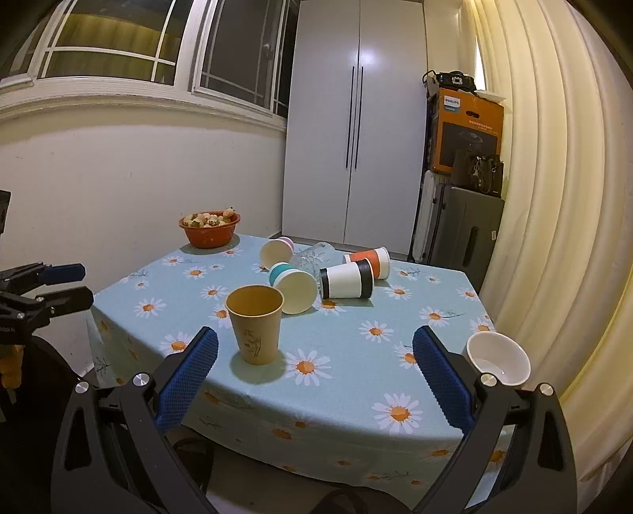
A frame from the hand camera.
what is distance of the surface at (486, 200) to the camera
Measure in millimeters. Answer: 978 mm from the camera.
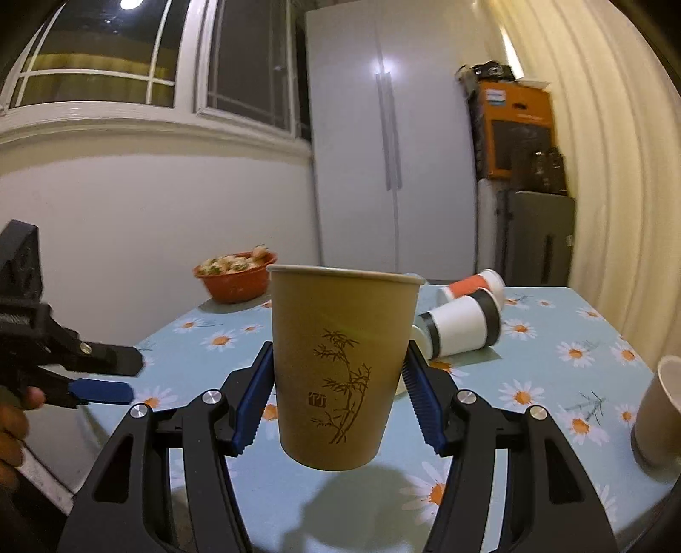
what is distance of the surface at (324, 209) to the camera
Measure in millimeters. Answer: 1676 mm from the camera.
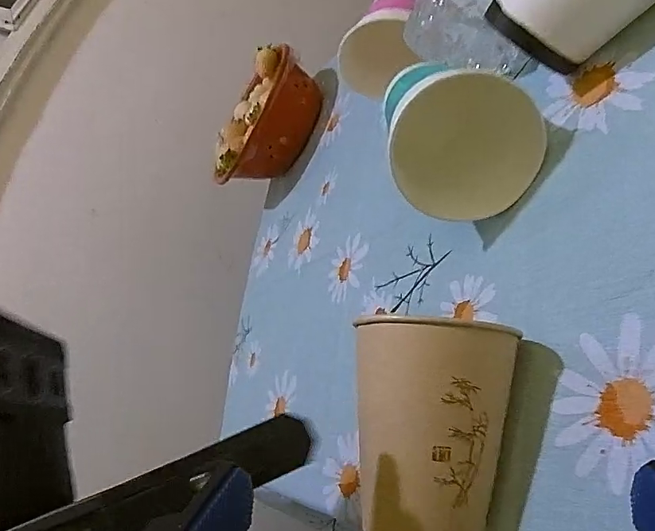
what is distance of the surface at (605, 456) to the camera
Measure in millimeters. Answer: 143 mm from the camera.
